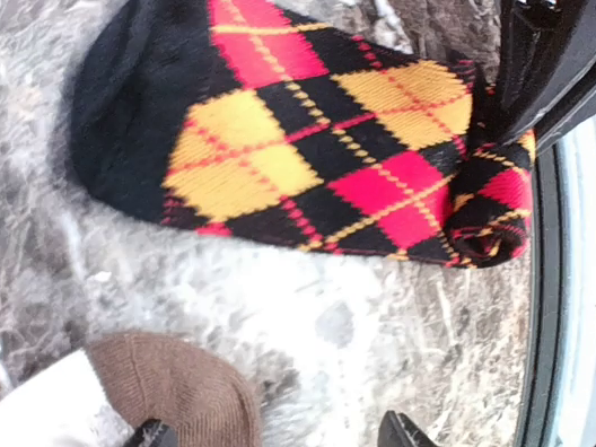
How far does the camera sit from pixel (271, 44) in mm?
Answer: 104 mm
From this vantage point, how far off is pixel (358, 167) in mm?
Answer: 119 mm
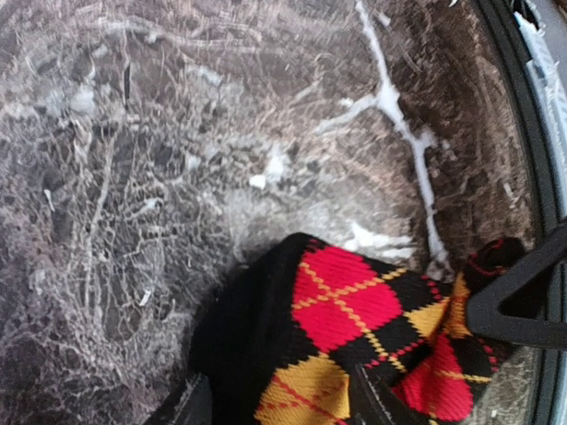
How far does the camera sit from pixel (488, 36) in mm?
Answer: 185 mm
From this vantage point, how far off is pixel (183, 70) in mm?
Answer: 113 mm
